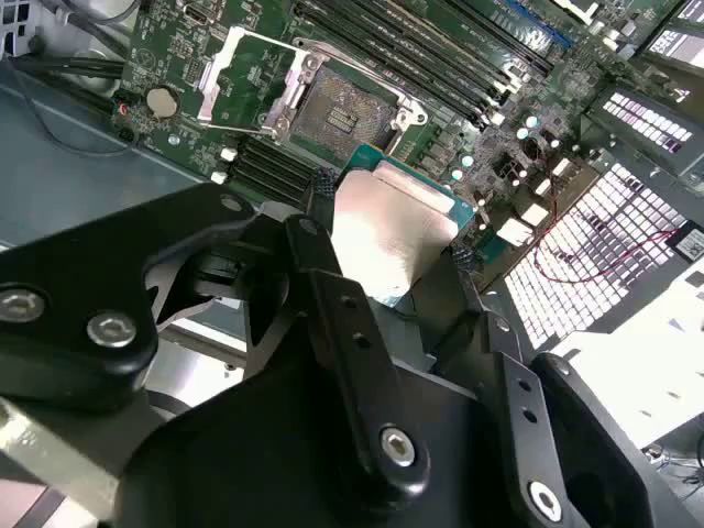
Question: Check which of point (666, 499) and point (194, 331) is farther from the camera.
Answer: Point (194, 331).

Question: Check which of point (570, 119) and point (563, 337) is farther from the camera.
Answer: Point (570, 119).

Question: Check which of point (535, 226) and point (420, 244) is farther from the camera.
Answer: Point (535, 226).

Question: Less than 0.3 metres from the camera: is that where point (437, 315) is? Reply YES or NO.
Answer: YES.

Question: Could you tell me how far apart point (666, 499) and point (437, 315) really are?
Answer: About 0.072 metres.

